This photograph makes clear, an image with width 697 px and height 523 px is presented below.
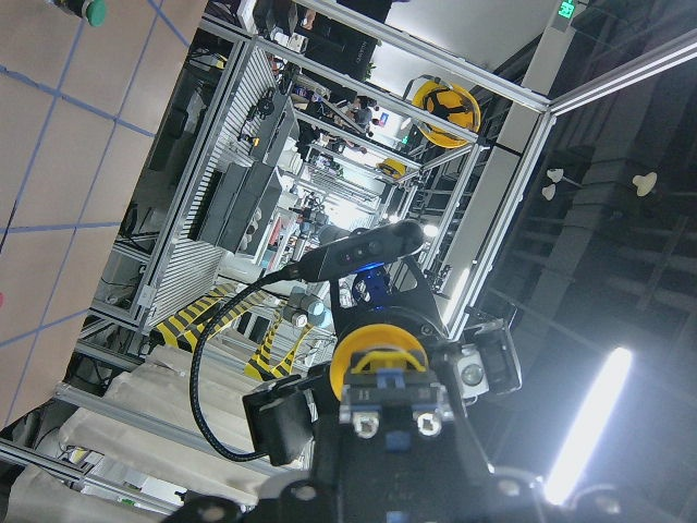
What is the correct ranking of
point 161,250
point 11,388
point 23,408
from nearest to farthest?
point 11,388 < point 23,408 < point 161,250

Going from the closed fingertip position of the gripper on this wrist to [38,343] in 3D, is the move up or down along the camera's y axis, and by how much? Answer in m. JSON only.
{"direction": "down", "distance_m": 0.121}

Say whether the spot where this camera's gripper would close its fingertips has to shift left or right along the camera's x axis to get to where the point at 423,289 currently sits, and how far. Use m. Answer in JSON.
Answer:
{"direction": "right", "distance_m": 0.035}

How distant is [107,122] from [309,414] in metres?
0.970

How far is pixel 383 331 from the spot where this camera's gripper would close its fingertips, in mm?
47

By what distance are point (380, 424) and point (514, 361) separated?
0.136 meters

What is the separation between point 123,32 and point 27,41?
0.872 ft

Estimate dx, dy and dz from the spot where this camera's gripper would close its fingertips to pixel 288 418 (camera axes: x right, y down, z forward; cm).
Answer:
(-4.2, 1.4, 7.3)

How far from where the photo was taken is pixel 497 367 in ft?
0.797

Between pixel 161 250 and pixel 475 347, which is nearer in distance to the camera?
pixel 475 347

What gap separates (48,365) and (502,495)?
53.74 inches

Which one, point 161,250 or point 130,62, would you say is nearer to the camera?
point 130,62

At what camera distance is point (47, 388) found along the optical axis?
127.3 cm

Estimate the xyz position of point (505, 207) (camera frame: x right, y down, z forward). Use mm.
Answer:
(459, -167, 1503)

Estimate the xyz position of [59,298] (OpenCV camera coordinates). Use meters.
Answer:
(-0.655, 0.077, 1.131)

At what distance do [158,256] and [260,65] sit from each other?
0.835 m

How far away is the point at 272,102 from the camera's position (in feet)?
7.440

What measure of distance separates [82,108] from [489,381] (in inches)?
36.42

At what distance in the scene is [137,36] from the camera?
3.249 ft

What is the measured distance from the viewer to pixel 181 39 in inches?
47.15

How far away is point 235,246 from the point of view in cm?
215.5

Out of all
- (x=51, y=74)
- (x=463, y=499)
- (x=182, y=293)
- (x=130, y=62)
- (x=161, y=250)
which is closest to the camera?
(x=463, y=499)

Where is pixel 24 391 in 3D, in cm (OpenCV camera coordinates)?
(-74.6, 29.2, 114.8)

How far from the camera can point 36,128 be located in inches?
31.43

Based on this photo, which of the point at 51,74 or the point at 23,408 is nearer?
the point at 51,74

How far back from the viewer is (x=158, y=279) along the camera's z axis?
1926 millimetres

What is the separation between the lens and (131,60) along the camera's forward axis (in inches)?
39.57
